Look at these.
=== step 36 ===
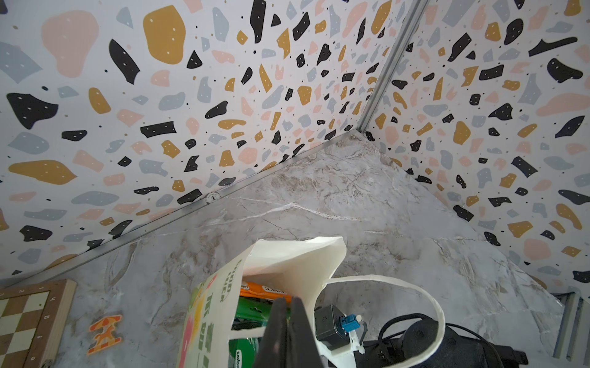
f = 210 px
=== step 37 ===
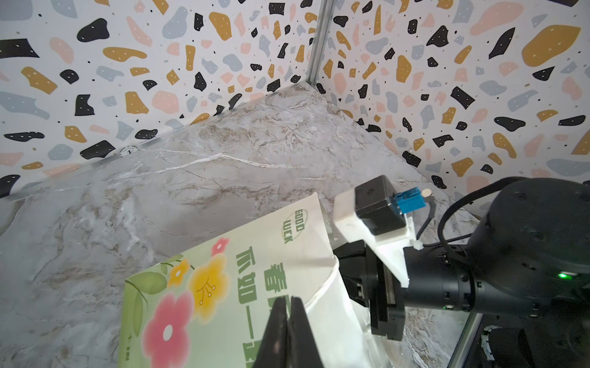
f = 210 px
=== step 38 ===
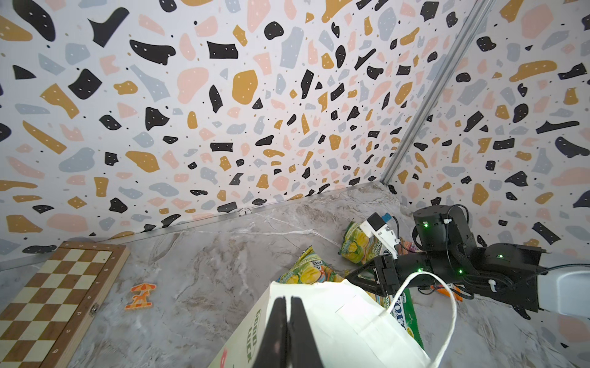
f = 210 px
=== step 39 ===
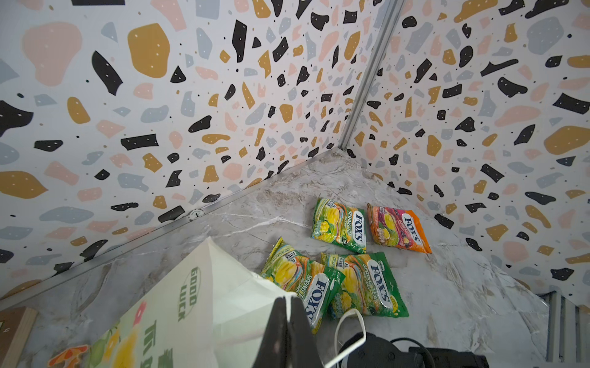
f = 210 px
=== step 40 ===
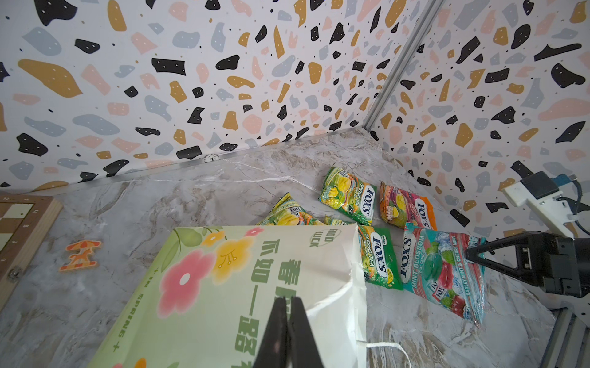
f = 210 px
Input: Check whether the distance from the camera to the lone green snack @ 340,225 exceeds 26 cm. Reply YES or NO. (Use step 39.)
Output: YES
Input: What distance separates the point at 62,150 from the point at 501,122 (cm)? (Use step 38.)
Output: 100.9 cm
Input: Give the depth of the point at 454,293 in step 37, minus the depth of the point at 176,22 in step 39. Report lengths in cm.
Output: -12.2 cm
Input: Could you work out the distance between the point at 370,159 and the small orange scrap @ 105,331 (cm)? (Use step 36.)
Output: 76.2 cm
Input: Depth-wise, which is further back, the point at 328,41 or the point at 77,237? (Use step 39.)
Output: the point at 328,41
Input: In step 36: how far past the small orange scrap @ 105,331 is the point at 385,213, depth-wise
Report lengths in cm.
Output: 23.6 cm
